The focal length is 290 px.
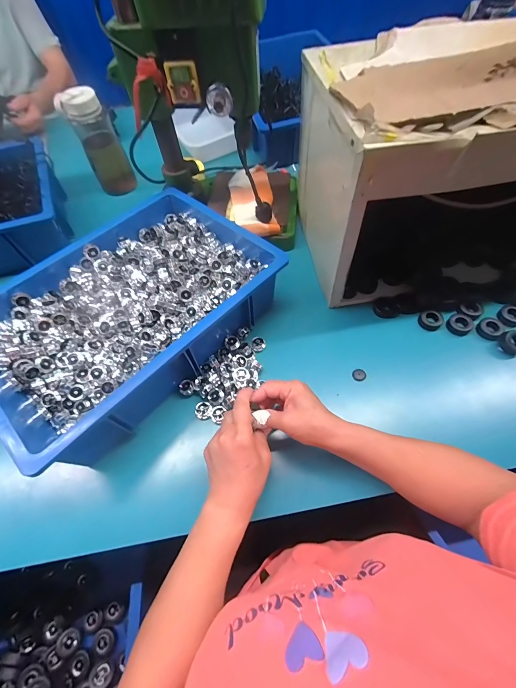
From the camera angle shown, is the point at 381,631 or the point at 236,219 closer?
the point at 381,631

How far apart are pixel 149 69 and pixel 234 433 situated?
549mm

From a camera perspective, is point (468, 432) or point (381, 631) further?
point (468, 432)

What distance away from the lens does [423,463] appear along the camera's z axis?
335 mm

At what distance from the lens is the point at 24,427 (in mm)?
421

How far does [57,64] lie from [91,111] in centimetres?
79.1

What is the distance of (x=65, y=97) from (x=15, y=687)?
3.632ft

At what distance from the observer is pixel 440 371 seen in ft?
1.670

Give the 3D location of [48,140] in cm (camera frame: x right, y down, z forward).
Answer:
(-67.7, -65.8, 94.8)

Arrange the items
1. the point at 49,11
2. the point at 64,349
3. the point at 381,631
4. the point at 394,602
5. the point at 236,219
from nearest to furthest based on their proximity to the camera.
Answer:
the point at 381,631
the point at 394,602
the point at 64,349
the point at 236,219
the point at 49,11

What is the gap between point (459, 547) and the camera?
0.509 m

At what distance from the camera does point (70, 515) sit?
1.564 feet

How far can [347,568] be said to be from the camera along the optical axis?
0.929 ft

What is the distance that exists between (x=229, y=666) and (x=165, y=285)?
1.583ft

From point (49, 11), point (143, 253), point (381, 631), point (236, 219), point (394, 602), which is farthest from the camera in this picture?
point (49, 11)

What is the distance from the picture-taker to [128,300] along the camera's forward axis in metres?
0.482

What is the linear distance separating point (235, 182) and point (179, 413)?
52.6 centimetres

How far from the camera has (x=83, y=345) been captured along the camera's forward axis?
0.489 meters

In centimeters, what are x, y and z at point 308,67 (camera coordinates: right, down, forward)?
(7.9, -43.0, 45.7)

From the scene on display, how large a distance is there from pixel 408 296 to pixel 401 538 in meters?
0.393

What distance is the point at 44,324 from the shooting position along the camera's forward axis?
1.546 ft

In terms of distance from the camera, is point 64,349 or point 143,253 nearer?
point 64,349

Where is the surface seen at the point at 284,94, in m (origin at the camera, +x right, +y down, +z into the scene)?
(0.082, -0.777, 0.918)
